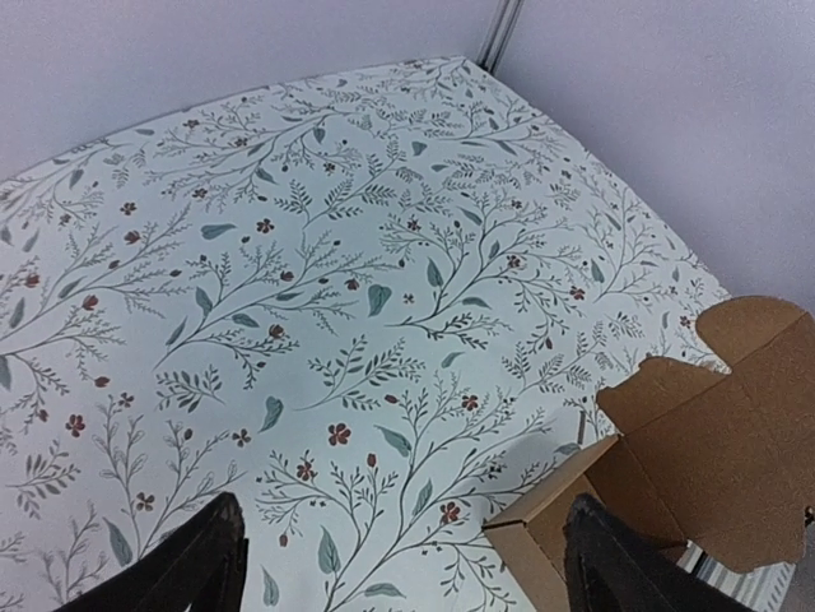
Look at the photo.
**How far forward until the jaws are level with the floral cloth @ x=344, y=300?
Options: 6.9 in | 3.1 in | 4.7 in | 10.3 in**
10.3 in

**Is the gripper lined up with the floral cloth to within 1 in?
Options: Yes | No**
No

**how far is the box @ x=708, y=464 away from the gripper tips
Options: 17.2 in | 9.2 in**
9.2 in

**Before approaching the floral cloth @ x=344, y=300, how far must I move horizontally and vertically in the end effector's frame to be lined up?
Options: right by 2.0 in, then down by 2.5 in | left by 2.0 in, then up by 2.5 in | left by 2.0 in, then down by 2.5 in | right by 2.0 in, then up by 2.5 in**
left by 2.0 in, then down by 2.5 in

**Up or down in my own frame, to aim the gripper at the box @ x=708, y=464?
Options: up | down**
down

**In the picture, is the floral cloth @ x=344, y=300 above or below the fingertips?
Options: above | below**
above

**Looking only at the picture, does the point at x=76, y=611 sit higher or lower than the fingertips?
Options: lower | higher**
lower

